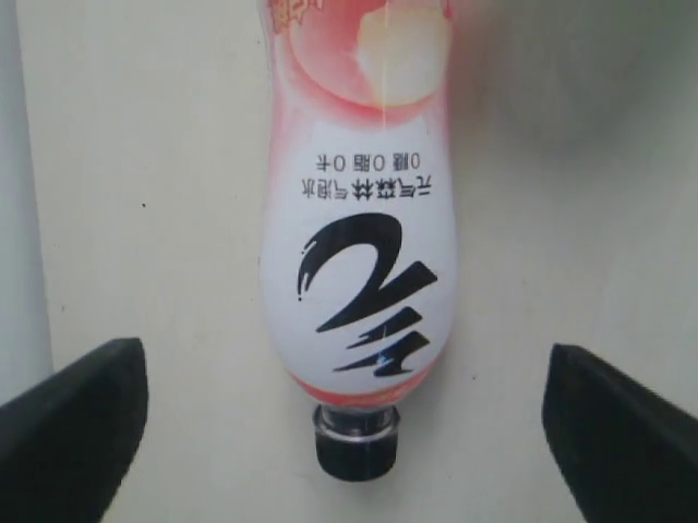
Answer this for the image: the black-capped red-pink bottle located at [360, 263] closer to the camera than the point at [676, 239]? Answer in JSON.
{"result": true}
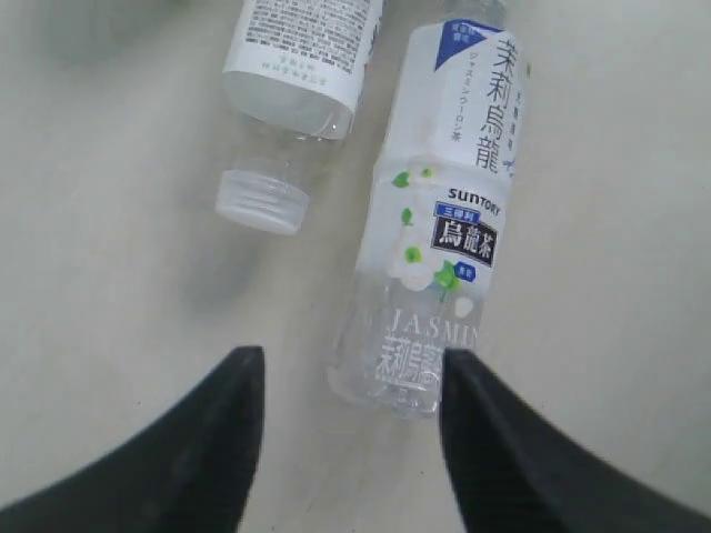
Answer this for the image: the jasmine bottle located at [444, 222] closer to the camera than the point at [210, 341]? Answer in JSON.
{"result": true}
